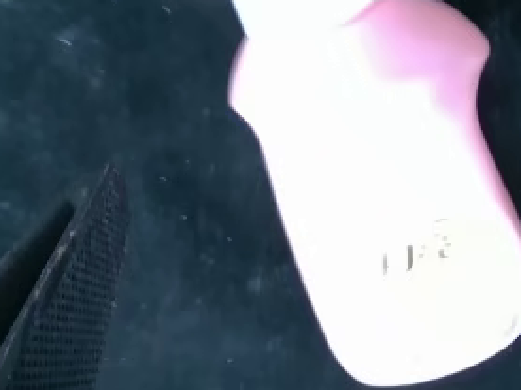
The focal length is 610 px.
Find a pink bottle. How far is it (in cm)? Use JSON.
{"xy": [376, 198], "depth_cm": 12.7}
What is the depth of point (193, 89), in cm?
13.8
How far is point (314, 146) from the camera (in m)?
0.119
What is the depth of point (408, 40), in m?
0.113
